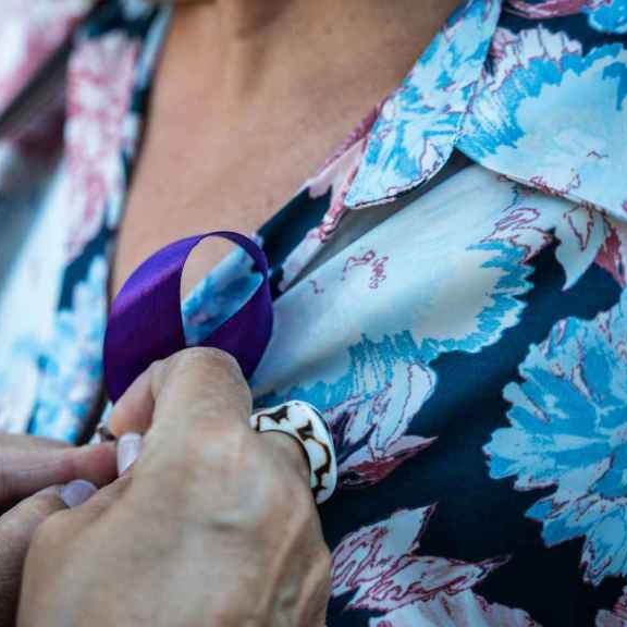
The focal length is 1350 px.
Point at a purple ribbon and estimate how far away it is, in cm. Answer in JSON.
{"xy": [163, 322], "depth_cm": 36.1}
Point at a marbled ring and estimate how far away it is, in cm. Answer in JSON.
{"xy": [308, 440], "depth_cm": 32.8}
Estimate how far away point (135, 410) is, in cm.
34.7
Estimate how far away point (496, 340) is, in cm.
35.0
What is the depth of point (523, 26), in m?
0.365
